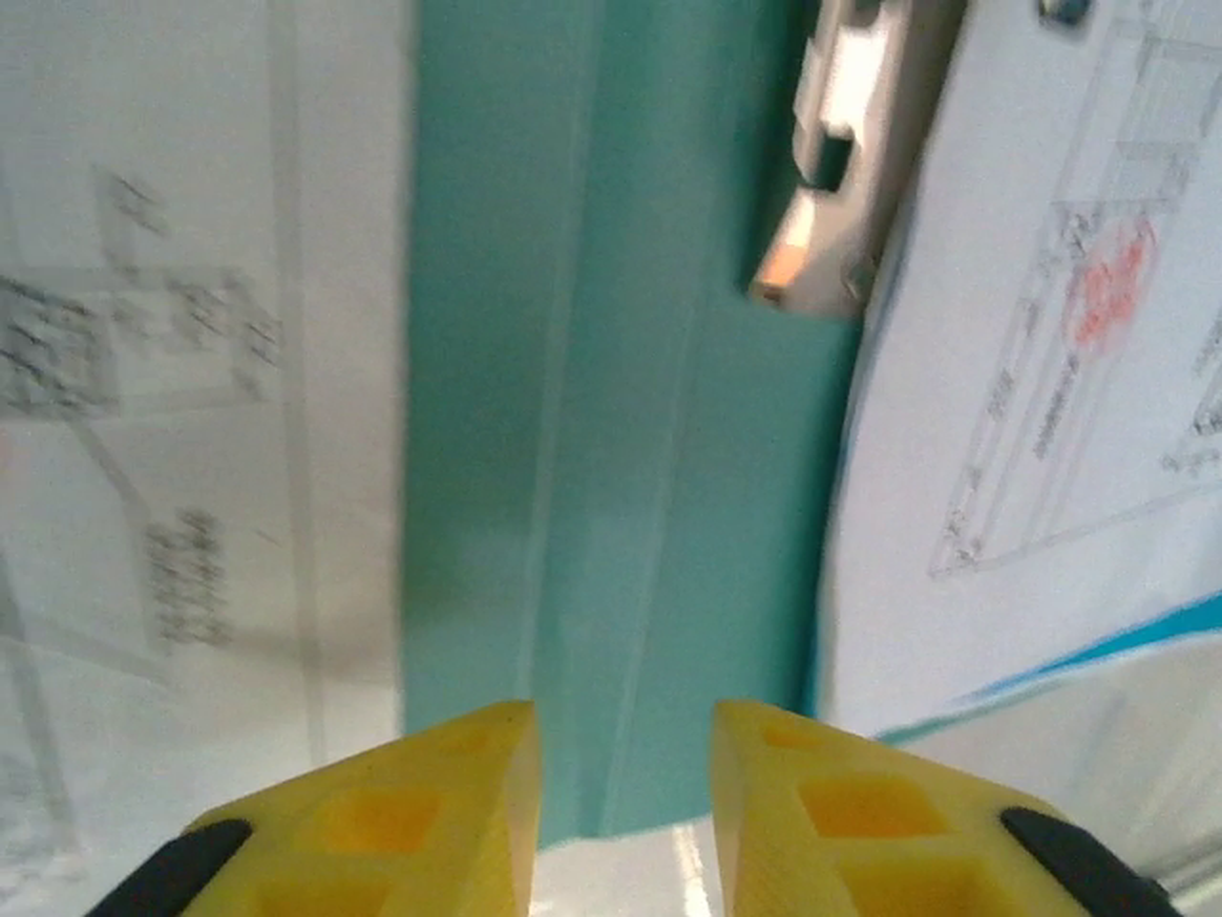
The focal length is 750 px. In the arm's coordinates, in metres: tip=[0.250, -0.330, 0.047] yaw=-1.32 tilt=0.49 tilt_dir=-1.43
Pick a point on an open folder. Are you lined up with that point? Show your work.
Open folder: at (611, 383)
Where the gripper would land: (544, 618)
Gap right in the picture ~ 0.011 m
Gap up in the picture ~ 0.036 m
Picture right, in the arm's axes = (cos(yaw), sin(yaw)) = (cos(-1.32), sin(-1.32)) = (0.248, -0.969)
Picture up, in the arm's axes = (-sin(yaw), cos(yaw)) = (0.969, 0.248)
Move = gap right * picture right + gap up * picture up = 0.011 * (0.248, -0.969) + 0.036 * (0.969, 0.248) = (0.038, -0.002) m
Goal = tip + move = (0.250, -0.330) + (0.038, -0.002) = (0.288, -0.332) m
Length of the move = sqrt(0.038**2 + (-0.002)**2) = 0.038 m
Lined up (within 0.02 m)? 0.038 >= 0.02, so no
